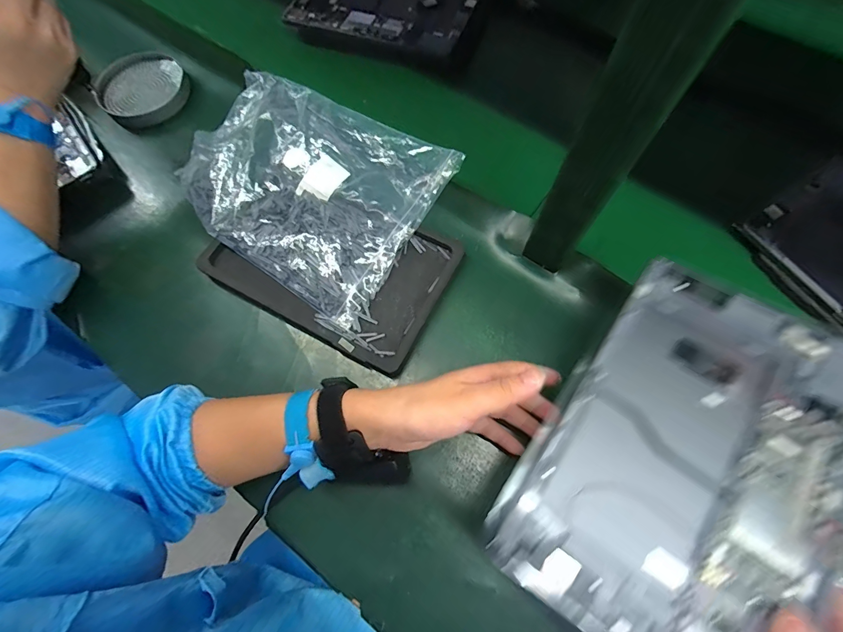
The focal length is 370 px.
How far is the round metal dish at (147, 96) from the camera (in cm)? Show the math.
Opposite edges: (108, 115), (179, 64)
Actual size ~ 11.9 cm
Size in pixels = sqrt((179 - 108)**2 + (115 - 64)**2) = 87 px
Depth = focal length * actual size / size in pixels = 370 * 11.9 / 87 = 50.6 cm
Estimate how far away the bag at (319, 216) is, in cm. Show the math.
Opposite edges: (193, 136), (395, 262)
Actual size ~ 27.1 cm
Size in pixels = sqrt((395 - 193)**2 + (262 - 136)**2) = 238 px
Depth = focal length * actual size / size in pixels = 370 * 27.1 / 238 = 42.1 cm
